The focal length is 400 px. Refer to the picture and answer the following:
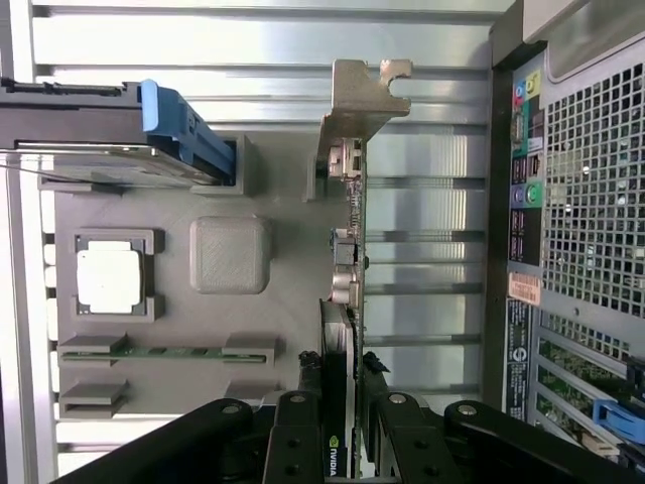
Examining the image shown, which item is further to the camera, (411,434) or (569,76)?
(569,76)

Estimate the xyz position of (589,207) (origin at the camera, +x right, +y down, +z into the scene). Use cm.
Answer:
(13.8, -2.0, 20.3)

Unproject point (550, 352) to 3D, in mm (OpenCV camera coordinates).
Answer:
(152, 70, 261)

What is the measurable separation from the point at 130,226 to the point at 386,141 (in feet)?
0.639

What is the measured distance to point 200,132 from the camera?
0.173 m

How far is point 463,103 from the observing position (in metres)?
0.292

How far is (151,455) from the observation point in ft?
0.264

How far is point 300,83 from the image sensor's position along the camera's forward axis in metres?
0.287

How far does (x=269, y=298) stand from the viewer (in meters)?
0.292

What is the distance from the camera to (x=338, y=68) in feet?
0.356

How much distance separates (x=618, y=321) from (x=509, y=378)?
124 millimetres

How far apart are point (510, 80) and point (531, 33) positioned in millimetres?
46

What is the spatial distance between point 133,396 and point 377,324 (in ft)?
0.620

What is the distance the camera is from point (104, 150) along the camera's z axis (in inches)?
5.47

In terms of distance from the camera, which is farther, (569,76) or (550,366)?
(550,366)

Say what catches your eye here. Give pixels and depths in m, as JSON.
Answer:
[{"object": "gpu", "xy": [349, 252], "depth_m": 0.147}, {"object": "hard drive", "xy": [82, 126], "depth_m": 0.132}, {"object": "case", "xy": [595, 201], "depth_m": 0.203}, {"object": "tray", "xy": [281, 323], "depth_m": 0.294}]

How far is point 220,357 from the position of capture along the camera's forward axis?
0.267 m

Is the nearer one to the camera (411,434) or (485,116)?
(411,434)
